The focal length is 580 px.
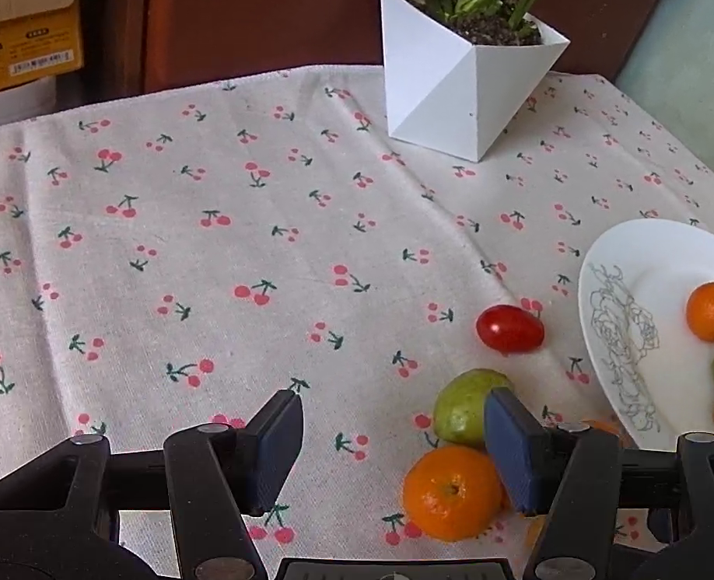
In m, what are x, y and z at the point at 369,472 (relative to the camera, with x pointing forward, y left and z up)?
(0.199, -0.004, -0.064)

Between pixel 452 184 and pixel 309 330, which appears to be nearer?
pixel 309 330

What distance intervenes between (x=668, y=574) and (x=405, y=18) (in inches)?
11.65

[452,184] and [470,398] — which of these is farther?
[452,184]

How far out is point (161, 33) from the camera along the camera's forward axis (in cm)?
28.4

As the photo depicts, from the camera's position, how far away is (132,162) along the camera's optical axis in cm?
26.9

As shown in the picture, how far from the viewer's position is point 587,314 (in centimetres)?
25.5

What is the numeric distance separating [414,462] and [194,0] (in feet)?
0.824

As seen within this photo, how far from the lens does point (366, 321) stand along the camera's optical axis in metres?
0.243

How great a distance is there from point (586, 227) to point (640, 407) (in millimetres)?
132

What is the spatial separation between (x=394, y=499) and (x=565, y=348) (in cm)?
11.6

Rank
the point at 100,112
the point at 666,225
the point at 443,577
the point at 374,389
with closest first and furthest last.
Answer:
the point at 443,577 < the point at 374,389 < the point at 100,112 < the point at 666,225

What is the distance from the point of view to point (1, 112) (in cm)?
37.5

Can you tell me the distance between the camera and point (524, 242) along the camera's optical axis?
0.989ft

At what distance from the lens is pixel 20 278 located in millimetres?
209

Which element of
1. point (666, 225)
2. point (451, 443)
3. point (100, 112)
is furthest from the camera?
point (666, 225)

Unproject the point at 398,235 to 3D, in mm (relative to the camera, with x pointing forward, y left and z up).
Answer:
(282, -20, 27)

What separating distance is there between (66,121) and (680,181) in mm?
421

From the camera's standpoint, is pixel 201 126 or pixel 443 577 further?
pixel 201 126

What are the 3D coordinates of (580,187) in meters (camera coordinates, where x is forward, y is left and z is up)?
(0.352, -0.144, 0.066)

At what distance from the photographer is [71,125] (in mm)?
273

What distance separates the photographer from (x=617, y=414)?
0.221 meters

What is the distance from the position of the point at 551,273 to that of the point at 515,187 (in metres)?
0.069
